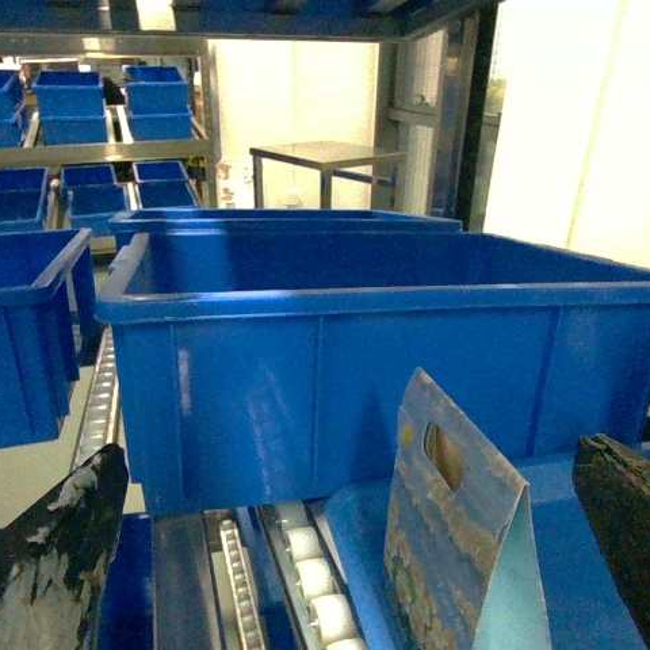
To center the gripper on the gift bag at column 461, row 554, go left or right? right
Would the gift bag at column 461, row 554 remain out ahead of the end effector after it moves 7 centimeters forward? yes
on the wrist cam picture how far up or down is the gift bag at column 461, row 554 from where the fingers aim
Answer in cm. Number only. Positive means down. 14.4
